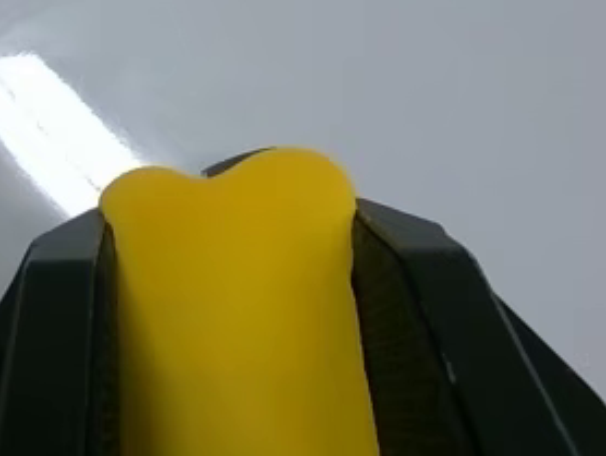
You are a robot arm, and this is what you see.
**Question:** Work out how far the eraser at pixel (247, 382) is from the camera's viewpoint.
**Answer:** 3.6 in

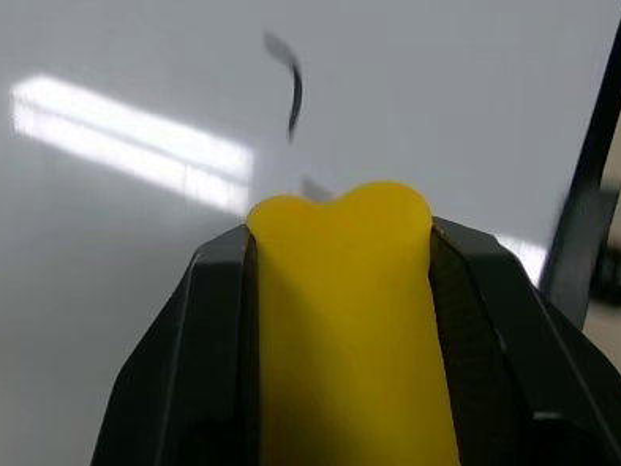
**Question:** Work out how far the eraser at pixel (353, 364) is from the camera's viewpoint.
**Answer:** 3.6 in

